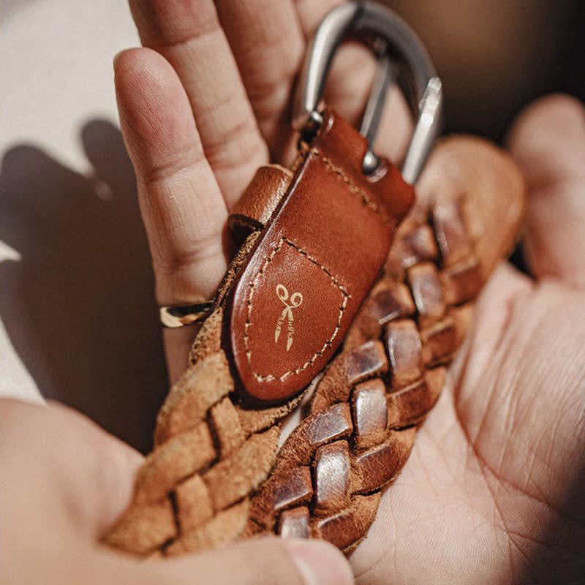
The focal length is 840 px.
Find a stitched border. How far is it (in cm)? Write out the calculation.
Position in the image: (249, 311)
Edges: (276, 379), (303, 250)
Size in the image = √((303 − 276)² + (379 − 250)²) = 132 px
Real size ≈ 2.4 cm
Depth = focal length × real size / size in the image = 840 × 2.4 / 132 = 15.3 cm
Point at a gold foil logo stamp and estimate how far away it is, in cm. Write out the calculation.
Position in the image: (287, 313)
Edges: (286, 287), (287, 350)
Size in the image = √((287 − 286)² + (350 − 287)²) = 63 px
Real size ≈ 1.2 cm
Depth = focal length × real size / size in the image = 840 × 1.2 / 63 = 16.0 cm
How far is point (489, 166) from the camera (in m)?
0.216
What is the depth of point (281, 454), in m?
0.160
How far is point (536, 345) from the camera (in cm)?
18.5
